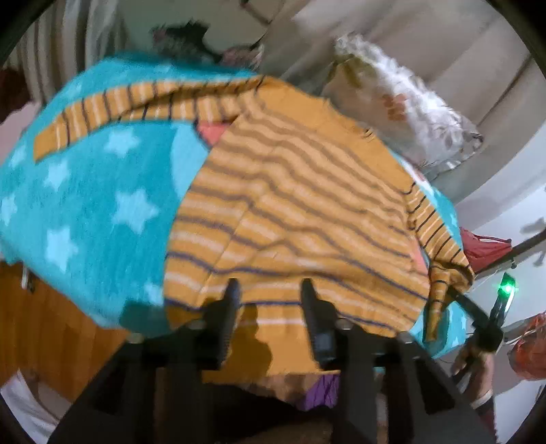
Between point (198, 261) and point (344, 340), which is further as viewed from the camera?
point (198, 261)

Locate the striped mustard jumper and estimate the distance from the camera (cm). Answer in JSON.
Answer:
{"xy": [290, 211], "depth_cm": 25.5}

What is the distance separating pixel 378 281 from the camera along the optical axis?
25.7cm

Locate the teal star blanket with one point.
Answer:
(85, 191)

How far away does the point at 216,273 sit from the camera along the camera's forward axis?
0.617 feet

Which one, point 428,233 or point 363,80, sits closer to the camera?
point 363,80

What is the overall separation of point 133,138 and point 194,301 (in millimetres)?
232

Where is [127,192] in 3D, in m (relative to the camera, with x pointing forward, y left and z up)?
(0.199, 0.165, 0.041)

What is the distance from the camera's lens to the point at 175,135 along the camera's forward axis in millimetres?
252

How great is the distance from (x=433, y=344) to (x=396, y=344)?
36.2 cm

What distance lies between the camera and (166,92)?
0.23 m

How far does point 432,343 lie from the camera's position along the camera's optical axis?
25.7 centimetres

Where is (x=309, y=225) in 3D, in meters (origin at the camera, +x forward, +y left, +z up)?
(0.257, -0.048, 0.002)

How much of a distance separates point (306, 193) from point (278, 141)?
8.9cm

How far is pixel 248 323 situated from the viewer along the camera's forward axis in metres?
0.18

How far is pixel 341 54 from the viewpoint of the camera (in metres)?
0.30

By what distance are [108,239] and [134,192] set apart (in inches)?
2.45

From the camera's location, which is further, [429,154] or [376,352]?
[429,154]

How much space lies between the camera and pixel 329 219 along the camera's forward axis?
10.82 inches
